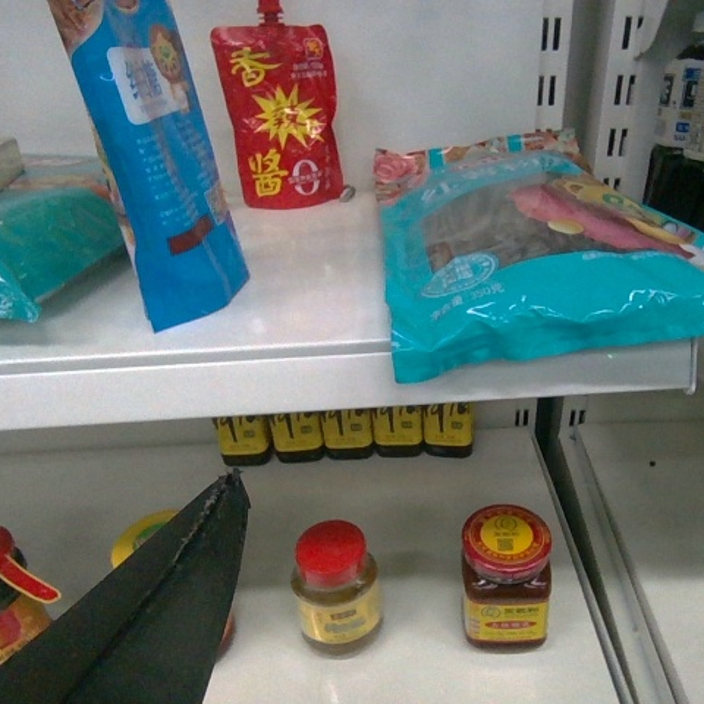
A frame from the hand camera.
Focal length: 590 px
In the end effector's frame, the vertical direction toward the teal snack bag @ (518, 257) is down.
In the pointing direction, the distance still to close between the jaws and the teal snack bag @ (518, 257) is 0.22 m.
